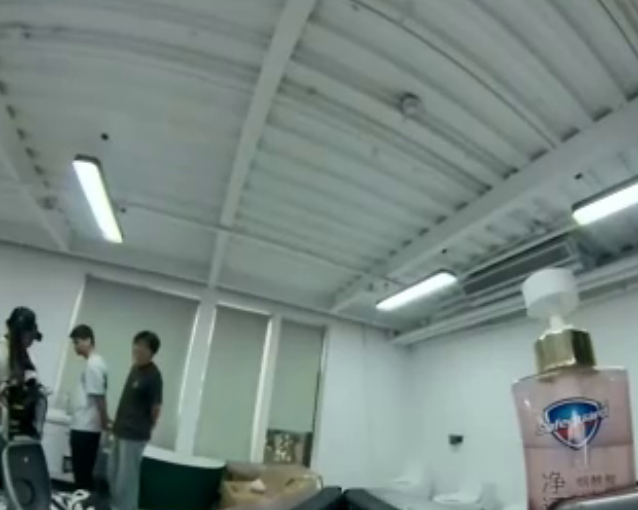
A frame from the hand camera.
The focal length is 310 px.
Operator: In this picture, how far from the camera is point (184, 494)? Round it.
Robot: 2.3m
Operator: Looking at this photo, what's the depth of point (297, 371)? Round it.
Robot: 4.1m
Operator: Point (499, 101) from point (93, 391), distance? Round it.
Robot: 3.4m
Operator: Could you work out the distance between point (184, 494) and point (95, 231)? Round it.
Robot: 3.1m
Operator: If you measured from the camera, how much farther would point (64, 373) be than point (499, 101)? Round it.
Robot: 1.3m
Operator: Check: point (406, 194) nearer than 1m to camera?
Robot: no
